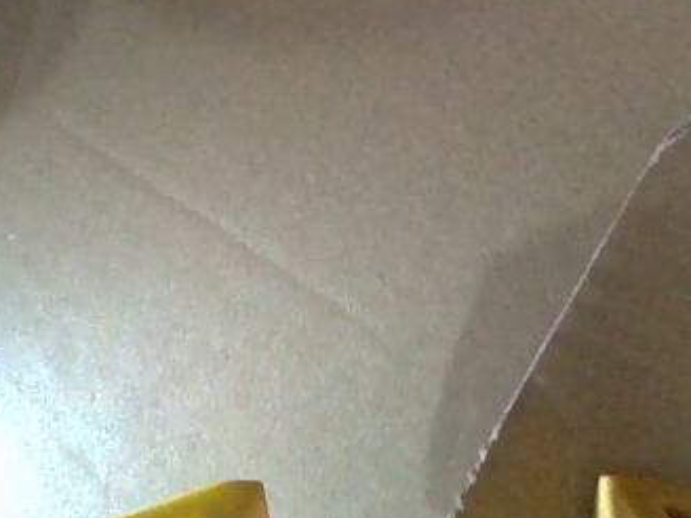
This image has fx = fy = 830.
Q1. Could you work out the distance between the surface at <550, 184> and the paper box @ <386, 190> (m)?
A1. 0.020 m.

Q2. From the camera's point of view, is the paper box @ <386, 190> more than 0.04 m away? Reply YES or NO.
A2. YES.

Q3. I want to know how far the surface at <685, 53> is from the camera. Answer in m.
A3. 0.081 m.

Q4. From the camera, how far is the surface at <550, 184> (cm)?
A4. 9.0 cm.

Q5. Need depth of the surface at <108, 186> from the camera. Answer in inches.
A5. 4.8 in.

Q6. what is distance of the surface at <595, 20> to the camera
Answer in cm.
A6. 8.5 cm.

